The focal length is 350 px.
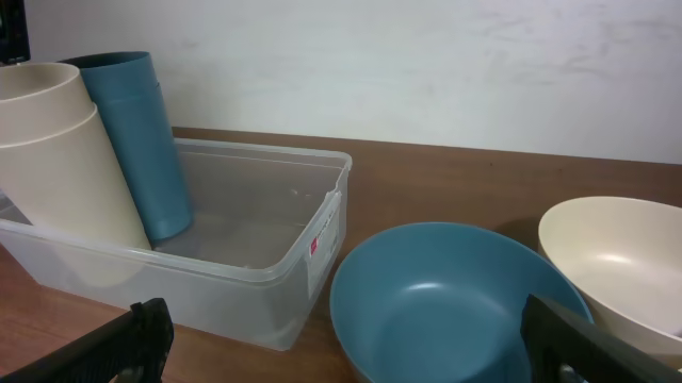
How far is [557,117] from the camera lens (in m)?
0.53

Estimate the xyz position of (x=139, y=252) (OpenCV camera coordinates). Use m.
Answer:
(-0.143, 0.045, 0.247)

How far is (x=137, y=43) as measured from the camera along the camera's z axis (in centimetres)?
69.0

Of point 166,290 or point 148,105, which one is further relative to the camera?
point 148,105

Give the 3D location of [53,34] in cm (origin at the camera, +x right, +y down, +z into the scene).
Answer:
(-61.9, -34.0, 74.6)

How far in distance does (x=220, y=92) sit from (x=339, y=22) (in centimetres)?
28.6

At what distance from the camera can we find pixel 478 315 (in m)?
0.29

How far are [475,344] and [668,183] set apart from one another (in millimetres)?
409

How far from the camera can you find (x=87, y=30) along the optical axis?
0.71m

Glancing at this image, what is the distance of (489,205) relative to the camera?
17.12 inches

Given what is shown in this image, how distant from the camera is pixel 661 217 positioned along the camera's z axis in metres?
0.33

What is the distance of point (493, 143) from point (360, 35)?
0.28 meters

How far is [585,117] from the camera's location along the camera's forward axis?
513mm

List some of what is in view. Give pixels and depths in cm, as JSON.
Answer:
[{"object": "blue bowl", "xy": [448, 310], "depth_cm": 29.4}]

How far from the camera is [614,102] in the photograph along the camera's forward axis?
49.3 centimetres

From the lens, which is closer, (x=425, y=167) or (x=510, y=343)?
(x=510, y=343)

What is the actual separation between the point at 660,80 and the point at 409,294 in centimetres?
47.0

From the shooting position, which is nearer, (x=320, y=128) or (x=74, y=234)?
(x=74, y=234)
